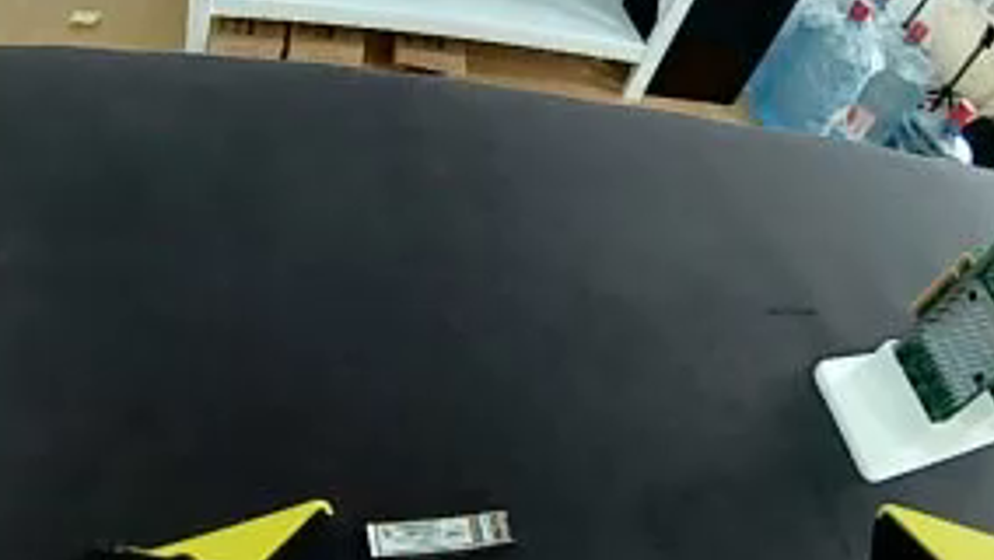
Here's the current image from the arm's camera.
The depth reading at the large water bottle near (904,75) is 207cm.
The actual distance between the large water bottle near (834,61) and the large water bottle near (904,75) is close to 27cm.
